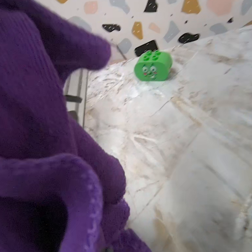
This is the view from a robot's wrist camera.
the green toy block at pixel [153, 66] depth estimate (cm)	39
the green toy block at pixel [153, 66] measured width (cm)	6
